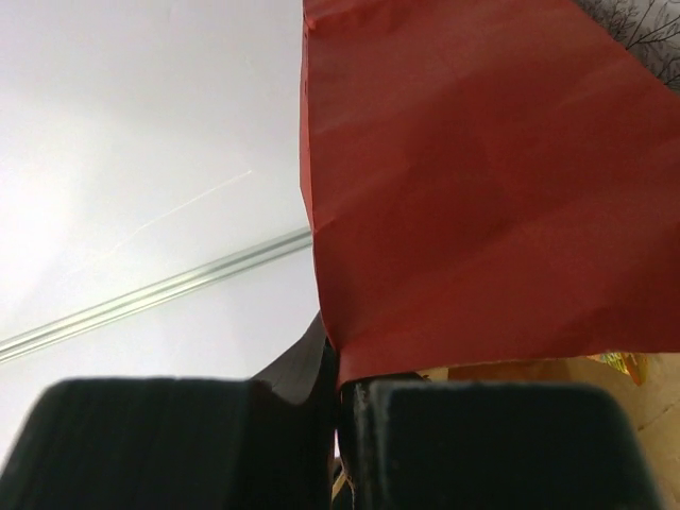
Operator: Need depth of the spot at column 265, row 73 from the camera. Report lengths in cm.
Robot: 41.5 centimeters
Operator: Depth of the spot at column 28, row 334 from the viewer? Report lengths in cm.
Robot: 74.5 centimeters
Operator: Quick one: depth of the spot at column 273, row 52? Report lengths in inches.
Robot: 15.6 inches
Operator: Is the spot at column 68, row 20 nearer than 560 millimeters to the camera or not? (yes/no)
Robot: Yes
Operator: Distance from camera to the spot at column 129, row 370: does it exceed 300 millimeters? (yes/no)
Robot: Yes
